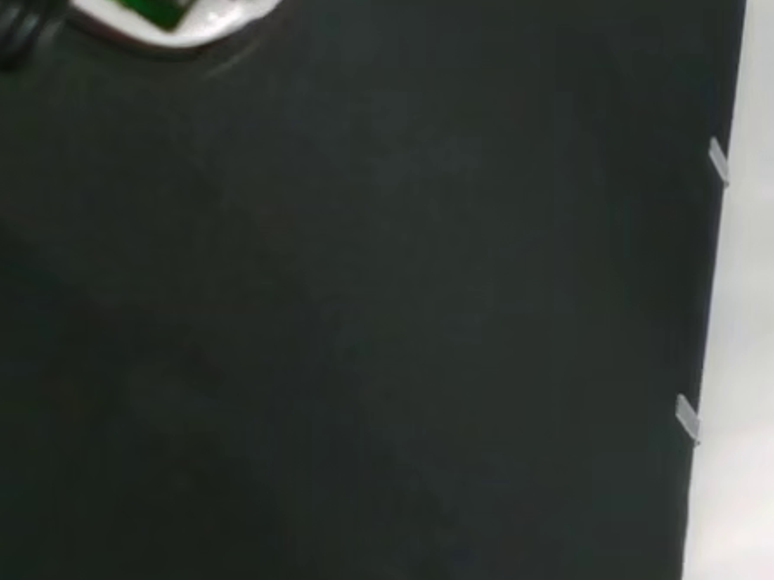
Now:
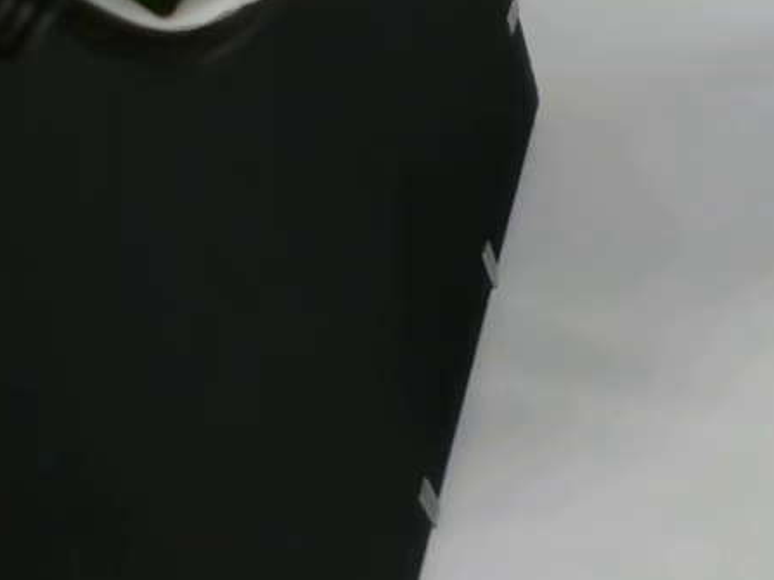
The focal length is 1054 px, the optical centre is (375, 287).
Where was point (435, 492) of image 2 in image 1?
[693, 407]
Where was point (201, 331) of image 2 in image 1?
[429, 269]
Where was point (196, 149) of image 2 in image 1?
[396, 86]
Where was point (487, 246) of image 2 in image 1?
[713, 143]
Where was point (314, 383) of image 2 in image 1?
[549, 309]
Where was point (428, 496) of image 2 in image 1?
[686, 411]
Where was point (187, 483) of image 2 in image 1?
[438, 421]
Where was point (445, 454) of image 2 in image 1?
[698, 368]
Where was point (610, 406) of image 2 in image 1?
out of view
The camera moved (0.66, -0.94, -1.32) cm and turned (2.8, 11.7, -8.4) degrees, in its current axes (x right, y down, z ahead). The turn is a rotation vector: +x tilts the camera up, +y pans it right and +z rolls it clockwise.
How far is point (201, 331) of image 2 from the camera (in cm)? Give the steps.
Same point in image 1: (429, 269)
Lens distortion: small
Corrected for the turn = (429, 269) rotated by (-2.8, -11.7, 8.4) degrees = (211, 313)
Parallax in y = 313 - 331 = -18 px
Pixels from centre = 313 - 287 = 26 px
Depth = (focal length × move down - pixels from centre × move ahead) / parallax = (1054 × (-0.94) - 26 × (-1.32)) / (-18) = (-990.76 - (-34.32)) / (-18) = -956.44 / (-18) = 53.1 cm
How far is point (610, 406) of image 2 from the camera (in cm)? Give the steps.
Same point in image 1: out of view, so can't triangulate
Depth ≈ 84.3 cm
